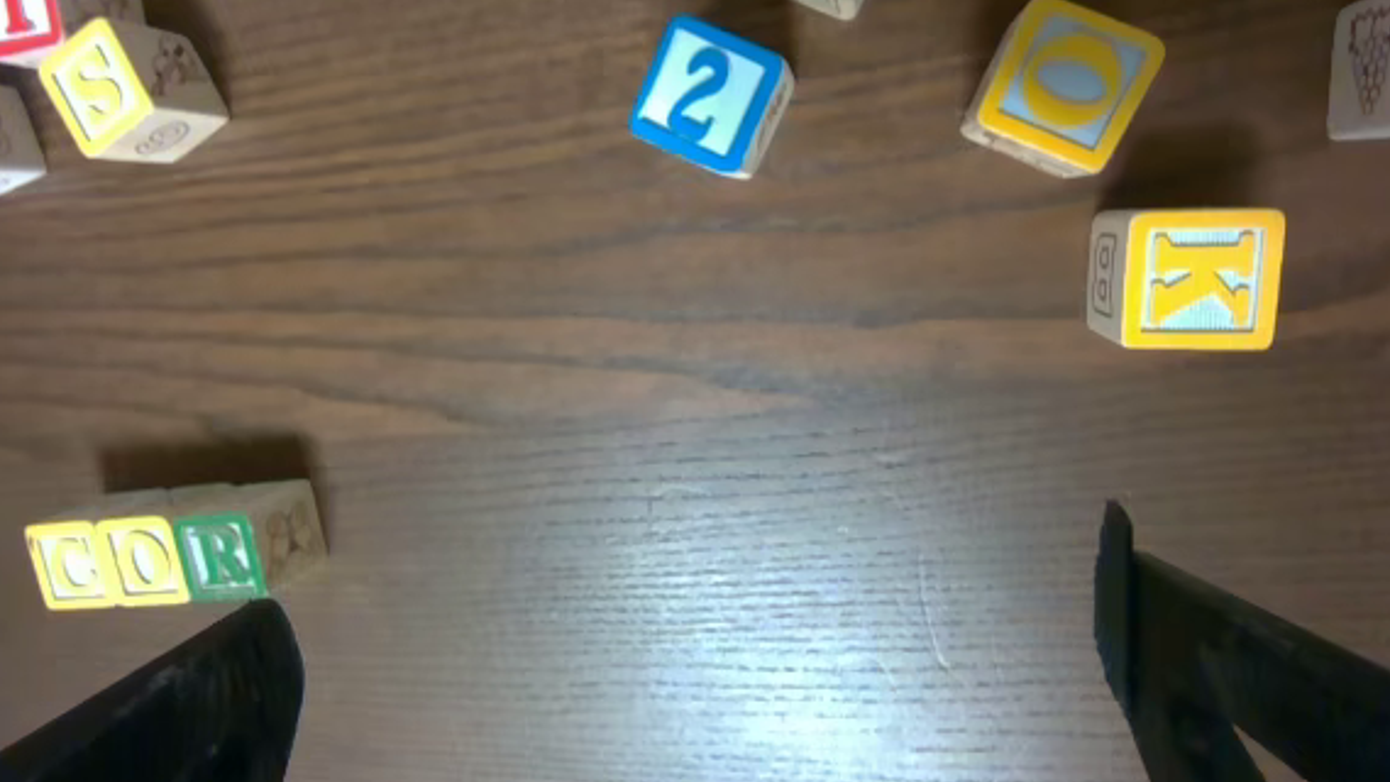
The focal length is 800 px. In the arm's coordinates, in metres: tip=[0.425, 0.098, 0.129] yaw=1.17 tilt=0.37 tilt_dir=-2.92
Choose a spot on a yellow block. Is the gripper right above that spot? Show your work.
Yellow block: at (91, 81)
Going straight down, the gripper lands at: (783, 417)
Gap right in the picture: about -0.196 m
Gap up in the picture: about 0.095 m
Picture right, in the arm's axes = (cos(yaw), sin(yaw)) = (cos(1.17), sin(1.17)) = (0.390, 0.921)
Picture up, in the arm's axes = (-sin(yaw), cos(yaw)) = (-0.921, 0.390)
Move = gap right * picture right + gap up * picture up = -0.196 * (0.390, 0.921) + 0.095 * (-0.921, 0.390) = (-0.164, -0.143) m
Target = tip + move = (0.425, 0.098) + (-0.164, -0.143) = (0.261, -0.045) m
Length of the move = sqrt((-0.164)^2 + (-0.143)^2) = 0.218 m
Lined up (within 0.02 m)? 0.218 >= 0.02, so no
